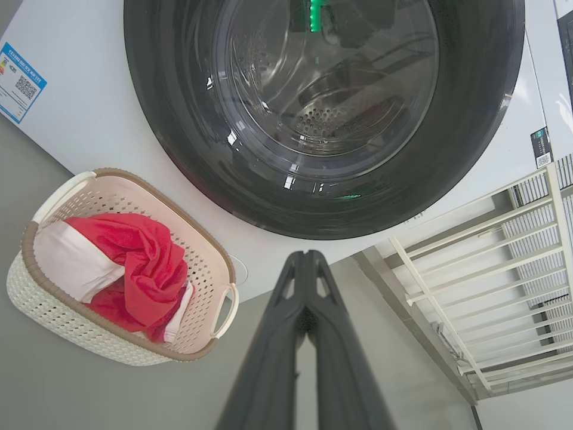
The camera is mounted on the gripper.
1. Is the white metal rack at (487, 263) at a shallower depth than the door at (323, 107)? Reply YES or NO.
NO.
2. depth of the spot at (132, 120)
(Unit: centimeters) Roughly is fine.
I'd estimate 47 cm.
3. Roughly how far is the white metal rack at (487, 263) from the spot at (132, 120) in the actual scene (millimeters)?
Just about 2062 mm.
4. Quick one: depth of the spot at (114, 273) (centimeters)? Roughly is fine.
Somewhere near 43 cm.
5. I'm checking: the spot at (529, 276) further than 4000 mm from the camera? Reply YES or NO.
NO.
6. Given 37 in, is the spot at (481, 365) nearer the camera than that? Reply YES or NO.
NO.
